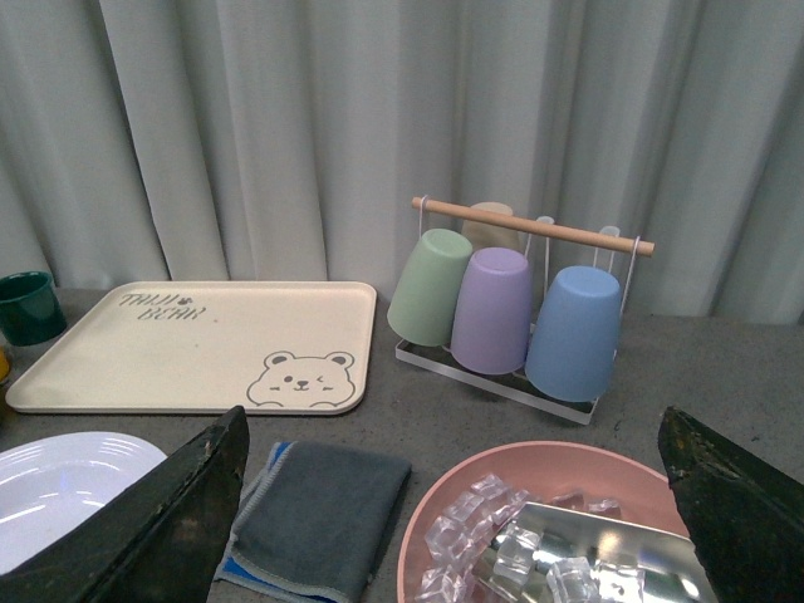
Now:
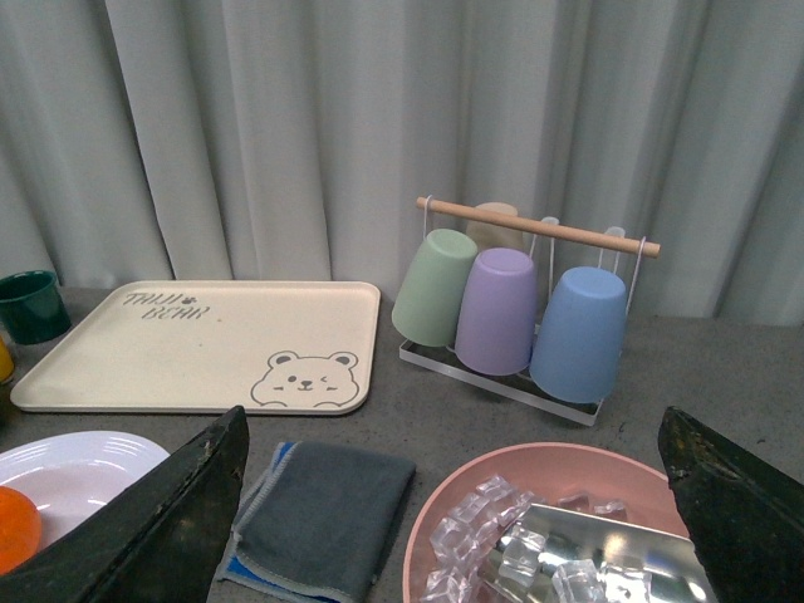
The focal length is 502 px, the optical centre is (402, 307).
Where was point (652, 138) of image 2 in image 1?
[647, 138]
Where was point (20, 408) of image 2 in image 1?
[16, 410]
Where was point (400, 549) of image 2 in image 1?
[395, 548]
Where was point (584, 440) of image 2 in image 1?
[580, 438]
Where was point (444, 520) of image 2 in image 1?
[439, 519]
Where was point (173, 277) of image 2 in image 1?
[170, 277]
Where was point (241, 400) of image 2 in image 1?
[238, 400]
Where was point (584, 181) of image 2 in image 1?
[579, 181]
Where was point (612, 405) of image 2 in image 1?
[607, 403]
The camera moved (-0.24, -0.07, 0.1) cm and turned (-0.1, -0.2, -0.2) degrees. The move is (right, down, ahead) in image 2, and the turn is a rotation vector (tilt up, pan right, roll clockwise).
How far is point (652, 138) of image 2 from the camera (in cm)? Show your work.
Match in image 1: (647, 138)
Lens distortion: small
Corrected for the turn = (647, 138) rotated by (0.1, 0.2, 0.2) degrees = (650, 138)
Parallax in x = 650 - 652 = -2 px, too small to triangulate
Depth by eye ~ 57.8 cm
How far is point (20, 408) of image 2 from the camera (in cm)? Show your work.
Match in image 1: (16, 410)
Lens distortion: small
Corrected for the turn = (16, 410) rotated by (0.1, 0.2, 0.2) degrees = (19, 407)
Parallax in x = 19 - 20 = -1 px, too small to triangulate
Depth by eye ~ 52.5 cm
